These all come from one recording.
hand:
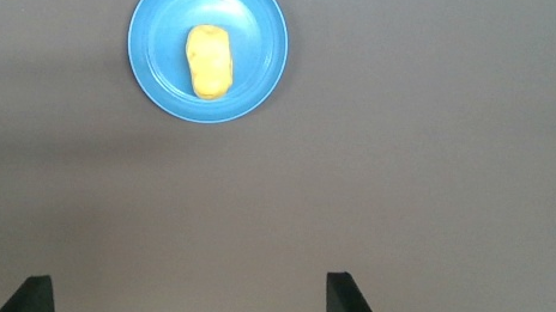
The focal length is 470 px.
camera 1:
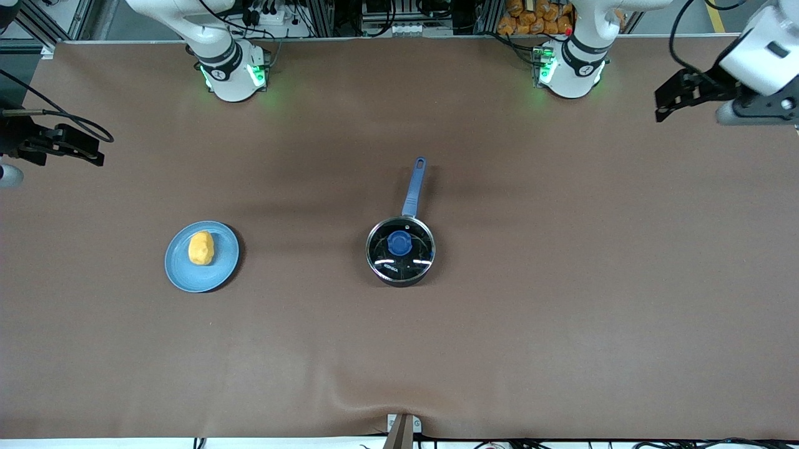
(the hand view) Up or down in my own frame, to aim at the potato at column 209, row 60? up
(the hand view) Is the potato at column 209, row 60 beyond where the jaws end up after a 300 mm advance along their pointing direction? yes
